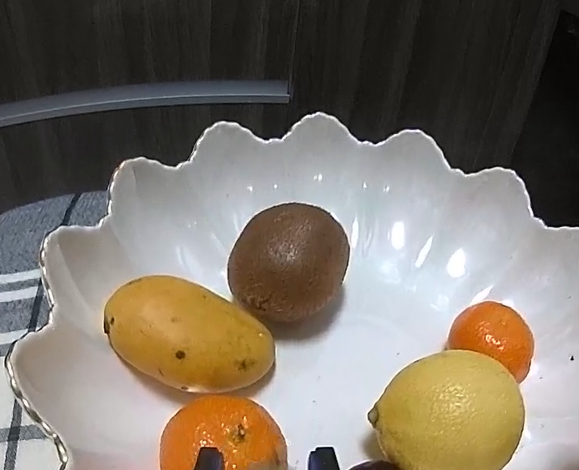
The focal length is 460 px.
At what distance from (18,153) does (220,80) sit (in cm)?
33.8

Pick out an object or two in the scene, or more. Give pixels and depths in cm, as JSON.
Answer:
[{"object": "white scalloped bowl", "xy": [430, 195], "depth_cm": 28.0}]

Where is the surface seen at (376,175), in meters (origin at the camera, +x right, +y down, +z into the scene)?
(0.054, -0.038, 0.285)

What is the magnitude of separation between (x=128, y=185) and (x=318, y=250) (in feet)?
0.329

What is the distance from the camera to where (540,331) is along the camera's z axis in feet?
0.757

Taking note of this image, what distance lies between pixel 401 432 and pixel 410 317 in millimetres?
103

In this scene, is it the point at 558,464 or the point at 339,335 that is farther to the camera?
the point at 339,335

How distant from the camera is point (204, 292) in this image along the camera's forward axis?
0.646ft

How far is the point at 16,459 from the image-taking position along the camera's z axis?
16.5 cm

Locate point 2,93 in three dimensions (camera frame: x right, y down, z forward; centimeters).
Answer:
(-42.2, -24.2, 58.8)

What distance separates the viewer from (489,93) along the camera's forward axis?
727 mm

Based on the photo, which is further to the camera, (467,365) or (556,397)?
(556,397)

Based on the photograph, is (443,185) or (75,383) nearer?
(75,383)

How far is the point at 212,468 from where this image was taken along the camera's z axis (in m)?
0.098

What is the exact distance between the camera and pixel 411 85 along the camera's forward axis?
2.321 ft

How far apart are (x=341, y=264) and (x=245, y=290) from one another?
0.160ft

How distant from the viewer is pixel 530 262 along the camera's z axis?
0.808 feet

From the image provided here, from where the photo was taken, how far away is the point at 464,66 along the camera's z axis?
2.274 feet
